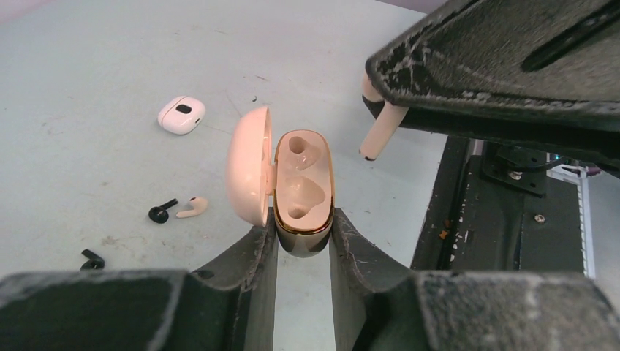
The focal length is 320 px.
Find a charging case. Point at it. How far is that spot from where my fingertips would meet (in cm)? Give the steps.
Where the fingertips would meet: pixel (307, 213), depth ≈ 14.9 cm
Charging case: pixel (295, 179), depth ≈ 12.1 cm
Ahead = object depth − fingertip depth = 12.1 − 14.9 = -2.8 cm
Right of the fingertips ≈ -0.4 cm
Down from the fingertips ≈ -1.6 cm
Total distance = √(ahead² + right² + down²) = √((-2.8)² + (-0.4)² + (-1.6)²) = 3.2 cm
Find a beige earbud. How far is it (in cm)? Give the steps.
Position in the image: (199, 202)
Opposite edges: (185, 217), (203, 198)
Size in the image = √((203 − 185)² + (217 − 198)²) = 26 px
True size ≈ 2.7 cm
Distance from the camera = focal length × true size ÷ size in the image = 320 × 2.7 ÷ 26 = 33.2 cm
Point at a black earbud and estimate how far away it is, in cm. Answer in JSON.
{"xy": [158, 213], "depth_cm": 30.9}
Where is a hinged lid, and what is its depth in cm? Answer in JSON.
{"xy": [251, 173], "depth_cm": 10.2}
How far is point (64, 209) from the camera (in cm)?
31.3
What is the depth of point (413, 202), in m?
0.34
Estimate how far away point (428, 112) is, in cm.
9.1
